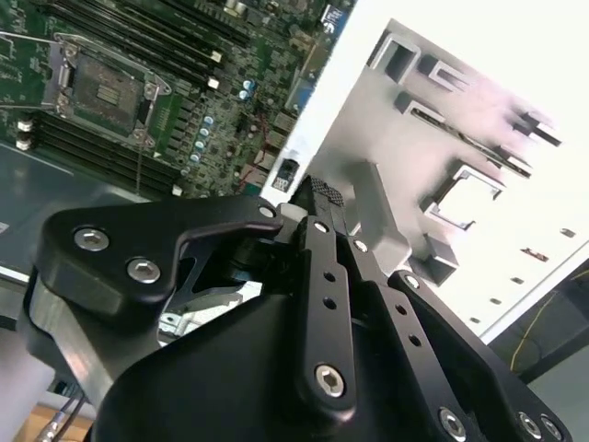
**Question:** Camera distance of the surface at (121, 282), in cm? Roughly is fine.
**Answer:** 7 centimetres.

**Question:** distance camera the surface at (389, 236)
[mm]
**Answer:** 255 millimetres.

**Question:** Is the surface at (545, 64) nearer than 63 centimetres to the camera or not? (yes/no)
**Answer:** Yes.

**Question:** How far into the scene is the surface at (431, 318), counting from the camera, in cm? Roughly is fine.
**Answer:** 11 centimetres.

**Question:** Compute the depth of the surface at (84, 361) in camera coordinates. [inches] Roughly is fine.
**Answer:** 3 inches.

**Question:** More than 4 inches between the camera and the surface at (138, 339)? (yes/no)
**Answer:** No.

